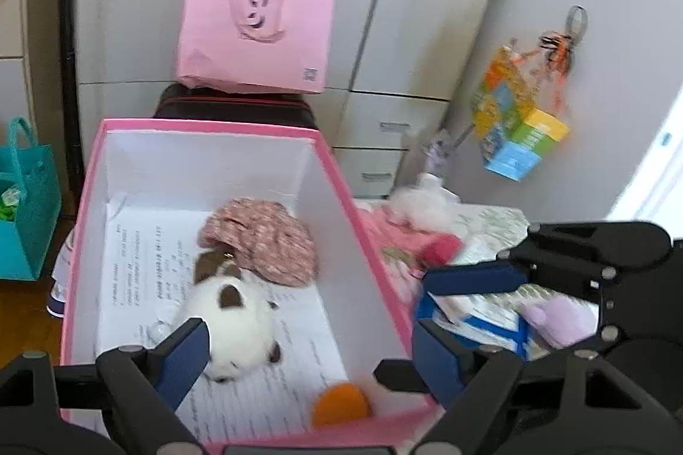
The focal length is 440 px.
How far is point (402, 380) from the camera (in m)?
0.180
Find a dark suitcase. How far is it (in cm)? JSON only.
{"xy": [181, 103], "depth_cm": 88.5}
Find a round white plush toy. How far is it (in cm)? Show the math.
Location: (233, 308)
Endpoints: (203, 279), (254, 367)
Size in pixels = sqrt((254 - 203)**2 + (367 - 279)**2) = 102 px
True size ~ 7.1 cm
Distance = focal length * true size / size in pixels = 440 * 7.1 / 102 = 30.6 cm
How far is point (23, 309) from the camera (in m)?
0.983
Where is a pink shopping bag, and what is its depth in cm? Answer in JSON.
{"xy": [256, 31], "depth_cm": 84.9}
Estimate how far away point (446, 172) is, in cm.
130.1
